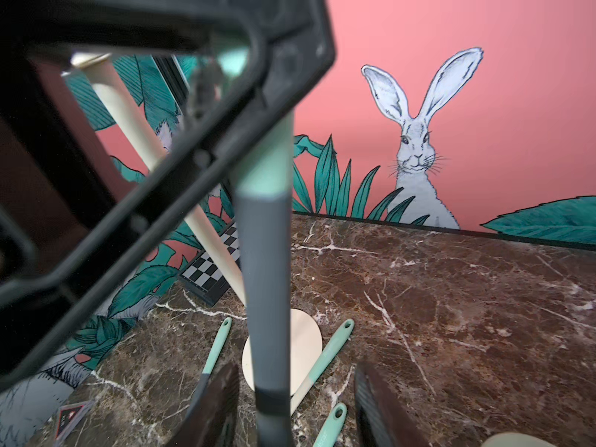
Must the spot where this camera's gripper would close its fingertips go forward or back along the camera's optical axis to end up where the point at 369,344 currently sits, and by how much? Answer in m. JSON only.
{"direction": "forward", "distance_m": 0.286}

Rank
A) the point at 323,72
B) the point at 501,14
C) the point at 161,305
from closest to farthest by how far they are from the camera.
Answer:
the point at 323,72 < the point at 501,14 < the point at 161,305

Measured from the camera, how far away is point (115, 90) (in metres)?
0.173

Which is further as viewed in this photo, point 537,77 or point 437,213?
point 437,213

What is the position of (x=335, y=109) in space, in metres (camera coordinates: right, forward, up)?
(0.072, 0.496, 0.207)

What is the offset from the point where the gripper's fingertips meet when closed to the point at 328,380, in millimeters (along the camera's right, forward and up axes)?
(45, 266, -161)

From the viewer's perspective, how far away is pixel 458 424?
28.7 centimetres

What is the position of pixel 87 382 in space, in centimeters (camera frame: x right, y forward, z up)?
(-41.7, 47.9, -29.3)

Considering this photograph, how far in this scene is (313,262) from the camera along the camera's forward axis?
535 millimetres

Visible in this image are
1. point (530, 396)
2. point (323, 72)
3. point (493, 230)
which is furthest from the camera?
point (493, 230)

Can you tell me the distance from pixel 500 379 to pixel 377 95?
425mm

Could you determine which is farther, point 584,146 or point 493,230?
point 493,230

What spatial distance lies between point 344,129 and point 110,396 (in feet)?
2.120

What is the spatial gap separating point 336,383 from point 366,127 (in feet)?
1.360

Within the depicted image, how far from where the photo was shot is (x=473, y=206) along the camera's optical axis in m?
0.477

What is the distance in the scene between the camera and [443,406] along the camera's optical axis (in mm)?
302

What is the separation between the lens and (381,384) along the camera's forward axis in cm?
7.8

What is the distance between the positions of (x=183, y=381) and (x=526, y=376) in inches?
19.55

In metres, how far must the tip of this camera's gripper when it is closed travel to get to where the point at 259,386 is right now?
0.020

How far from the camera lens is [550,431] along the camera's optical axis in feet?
0.861

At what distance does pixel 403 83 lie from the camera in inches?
16.40

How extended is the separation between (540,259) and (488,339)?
165 millimetres

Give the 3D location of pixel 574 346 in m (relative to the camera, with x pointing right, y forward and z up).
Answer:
(0.339, 0.309, -0.140)

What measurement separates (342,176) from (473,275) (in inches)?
12.12

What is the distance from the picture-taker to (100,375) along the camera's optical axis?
484 mm

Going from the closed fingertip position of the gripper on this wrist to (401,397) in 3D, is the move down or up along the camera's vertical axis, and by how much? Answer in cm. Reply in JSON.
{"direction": "down", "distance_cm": 15.7}
